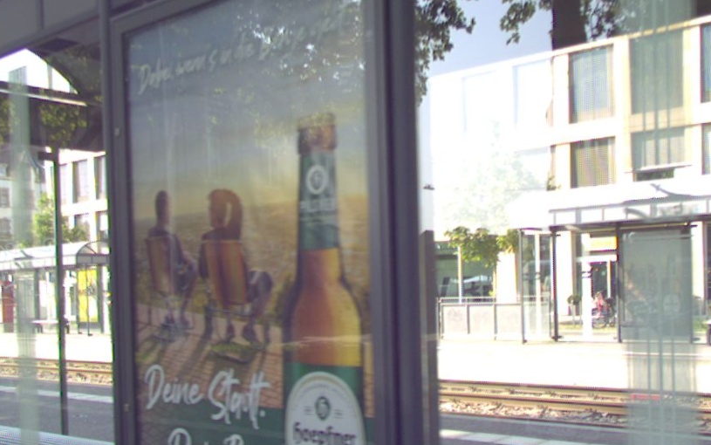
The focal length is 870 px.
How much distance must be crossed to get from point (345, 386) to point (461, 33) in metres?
13.0

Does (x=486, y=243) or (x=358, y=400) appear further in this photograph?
(x=358, y=400)

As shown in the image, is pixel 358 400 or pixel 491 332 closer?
pixel 491 332

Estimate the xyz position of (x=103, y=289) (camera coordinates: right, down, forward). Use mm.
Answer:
(-935, 241, 3178)

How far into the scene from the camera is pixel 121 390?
10136 mm

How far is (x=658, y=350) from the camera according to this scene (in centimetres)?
198

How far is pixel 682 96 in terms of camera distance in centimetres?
199

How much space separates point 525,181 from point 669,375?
0.58m

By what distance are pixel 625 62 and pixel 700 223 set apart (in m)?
0.41

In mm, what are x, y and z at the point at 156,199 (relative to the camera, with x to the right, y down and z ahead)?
(-705, -78, 3074)

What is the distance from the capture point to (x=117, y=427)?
292 inches

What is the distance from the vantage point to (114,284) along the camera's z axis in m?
3.26

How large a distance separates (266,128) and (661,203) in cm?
129

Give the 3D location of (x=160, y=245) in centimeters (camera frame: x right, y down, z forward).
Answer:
(-69, 8, 307)

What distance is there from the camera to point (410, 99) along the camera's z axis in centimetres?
240

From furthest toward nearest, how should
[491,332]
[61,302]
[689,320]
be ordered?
[61,302], [491,332], [689,320]

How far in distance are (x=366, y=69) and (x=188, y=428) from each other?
5191 millimetres

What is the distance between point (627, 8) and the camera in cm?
203

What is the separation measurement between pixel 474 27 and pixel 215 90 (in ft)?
3.31

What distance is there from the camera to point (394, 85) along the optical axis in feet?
7.99

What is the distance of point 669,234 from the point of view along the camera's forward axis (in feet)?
6.51

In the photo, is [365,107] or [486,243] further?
[365,107]

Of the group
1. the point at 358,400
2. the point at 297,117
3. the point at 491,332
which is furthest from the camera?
the point at 358,400
